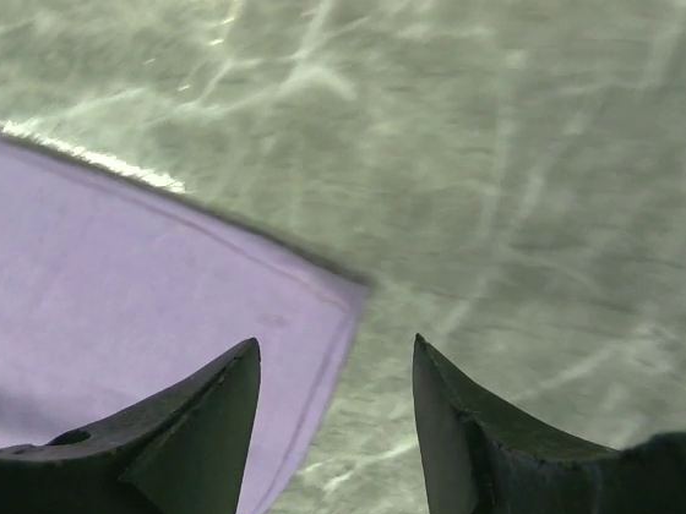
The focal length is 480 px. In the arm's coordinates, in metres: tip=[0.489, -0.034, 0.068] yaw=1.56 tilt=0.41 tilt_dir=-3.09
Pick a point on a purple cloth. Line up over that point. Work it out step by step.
Purple cloth: at (98, 290)
Where the gripper would land: (343, 276)
Error right in the image: about -0.105 m
Error up in the image: about -0.006 m
Image right, in the arm's axes = (cos(yaw), sin(yaw)) = (cos(1.56), sin(1.56)) = (0.011, 1.000)
Image up, in the arm's axes = (-sin(yaw), cos(yaw)) = (-1.000, 0.011)
Move = error right * image right + error up * image up = -0.105 * (0.011, 1.000) + (-0.006) * (-1.000, 0.011) = (0.005, -0.105) m
Target = tip + move = (0.489, -0.034) + (0.005, -0.105) = (0.494, -0.139) m
Distance to move = sqrt(0.005^2 + (-0.105)^2) = 0.105 m
Lined up before the move (within 0.02 m)? 0.105 >= 0.02, so no
